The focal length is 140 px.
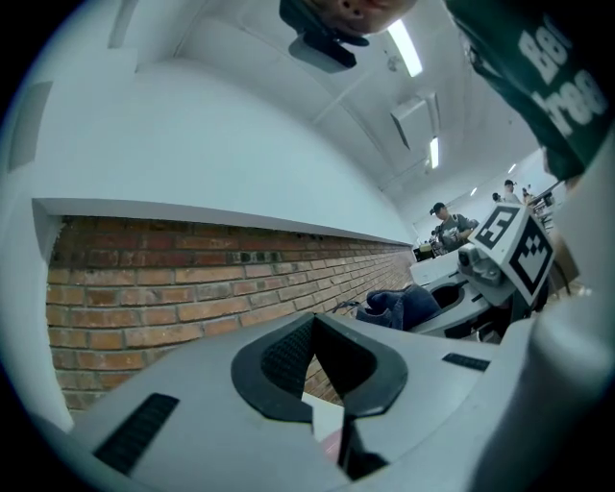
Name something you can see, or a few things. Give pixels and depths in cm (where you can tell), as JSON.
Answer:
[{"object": "cloth", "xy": [398, 306], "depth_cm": 15.0}, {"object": "plate", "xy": [331, 445]}]

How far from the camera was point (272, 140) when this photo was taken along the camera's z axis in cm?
77.4

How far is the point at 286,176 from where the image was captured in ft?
2.332

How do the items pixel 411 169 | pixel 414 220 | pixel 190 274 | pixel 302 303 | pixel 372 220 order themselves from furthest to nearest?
pixel 414 220, pixel 411 169, pixel 372 220, pixel 302 303, pixel 190 274

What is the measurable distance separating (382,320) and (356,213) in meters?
1.139

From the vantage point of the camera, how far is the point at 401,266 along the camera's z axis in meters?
2.178

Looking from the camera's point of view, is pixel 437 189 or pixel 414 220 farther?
pixel 414 220

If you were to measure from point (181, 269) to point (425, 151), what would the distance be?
392.0cm

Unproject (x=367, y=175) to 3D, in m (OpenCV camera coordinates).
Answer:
(1.147, -1.382, 2.612)

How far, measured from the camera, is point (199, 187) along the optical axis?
1.219 ft

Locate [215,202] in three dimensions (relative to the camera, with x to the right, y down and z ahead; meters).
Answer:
(-0.292, -0.133, 0.397)

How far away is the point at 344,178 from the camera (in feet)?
4.585

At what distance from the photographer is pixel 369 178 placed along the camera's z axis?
259.7 centimetres

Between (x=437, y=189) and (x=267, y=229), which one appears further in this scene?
(x=437, y=189)

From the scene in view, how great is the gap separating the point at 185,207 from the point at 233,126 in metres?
0.571

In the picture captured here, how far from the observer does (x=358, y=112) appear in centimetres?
155.9

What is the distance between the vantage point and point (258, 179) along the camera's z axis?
0.561 meters

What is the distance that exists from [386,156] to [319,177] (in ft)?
7.964
